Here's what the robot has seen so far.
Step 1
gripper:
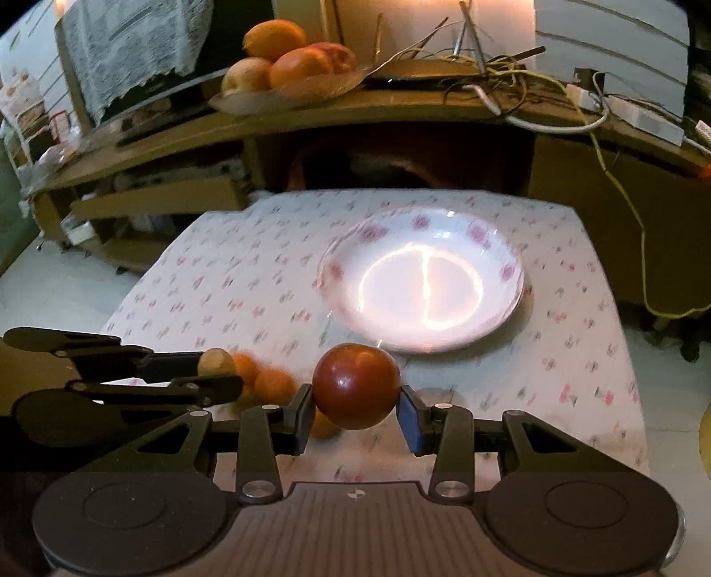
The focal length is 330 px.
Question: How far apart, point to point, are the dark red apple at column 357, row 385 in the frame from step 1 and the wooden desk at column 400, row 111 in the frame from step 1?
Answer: 13.8 inches

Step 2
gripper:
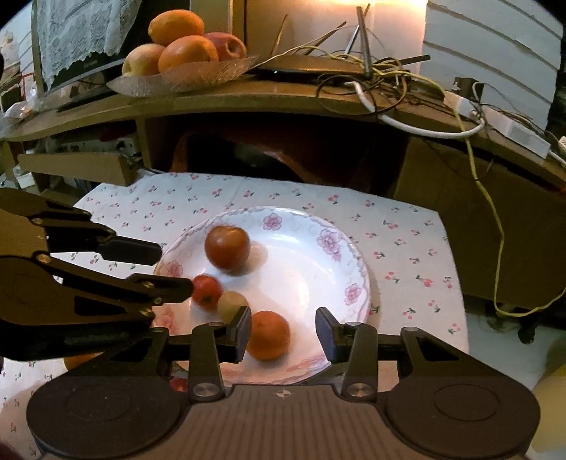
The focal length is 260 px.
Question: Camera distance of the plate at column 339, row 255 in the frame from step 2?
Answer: 9.1 inches

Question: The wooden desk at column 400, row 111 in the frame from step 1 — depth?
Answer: 13.4 inches

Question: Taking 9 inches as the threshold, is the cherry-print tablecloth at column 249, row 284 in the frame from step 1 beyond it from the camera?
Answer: yes

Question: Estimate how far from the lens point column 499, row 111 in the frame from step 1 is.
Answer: 11.9 inches

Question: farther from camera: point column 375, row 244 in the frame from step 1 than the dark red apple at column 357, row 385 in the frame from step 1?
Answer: yes

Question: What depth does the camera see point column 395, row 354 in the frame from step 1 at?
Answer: 10.2 inches

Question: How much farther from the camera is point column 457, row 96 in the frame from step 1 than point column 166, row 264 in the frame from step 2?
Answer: 5.2 inches

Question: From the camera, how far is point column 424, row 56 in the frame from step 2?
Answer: 14.7 inches

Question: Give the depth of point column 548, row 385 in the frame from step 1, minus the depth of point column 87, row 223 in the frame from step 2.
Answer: 3.0 inches

